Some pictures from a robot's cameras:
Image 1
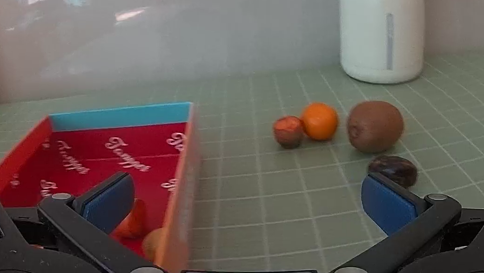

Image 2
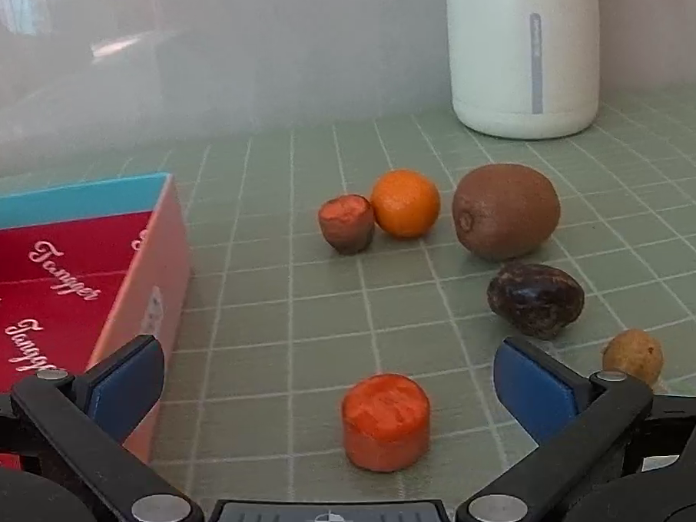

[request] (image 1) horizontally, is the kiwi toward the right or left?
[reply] right
